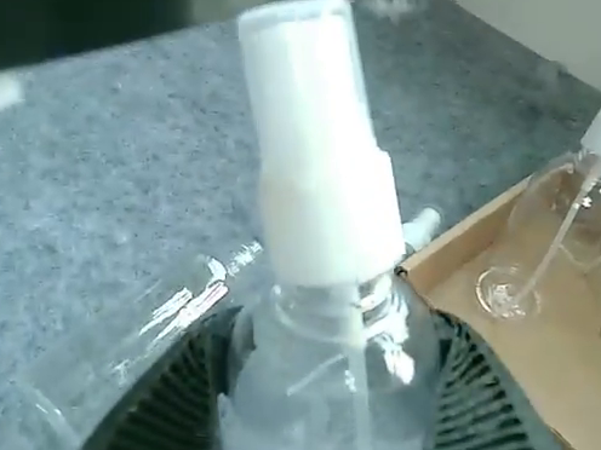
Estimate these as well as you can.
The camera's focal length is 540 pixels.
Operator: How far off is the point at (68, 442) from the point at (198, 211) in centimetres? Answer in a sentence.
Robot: They're about 13.0 centimeters apart.
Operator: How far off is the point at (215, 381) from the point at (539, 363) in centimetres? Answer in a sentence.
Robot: They're about 21.1 centimeters apart.
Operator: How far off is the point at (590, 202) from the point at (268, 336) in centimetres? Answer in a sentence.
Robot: They're about 17.0 centimeters apart.
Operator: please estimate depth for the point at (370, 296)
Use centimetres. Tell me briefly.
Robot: Depth: 9.9 centimeters.
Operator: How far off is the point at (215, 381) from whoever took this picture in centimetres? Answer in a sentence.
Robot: It's about 10.3 centimeters away.
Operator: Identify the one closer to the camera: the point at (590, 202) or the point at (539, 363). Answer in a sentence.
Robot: The point at (590, 202) is in front.
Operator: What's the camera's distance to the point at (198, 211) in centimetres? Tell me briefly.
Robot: Around 31.1 centimeters.
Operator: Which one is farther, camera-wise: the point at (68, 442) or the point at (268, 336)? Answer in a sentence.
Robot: It would be the point at (68, 442).
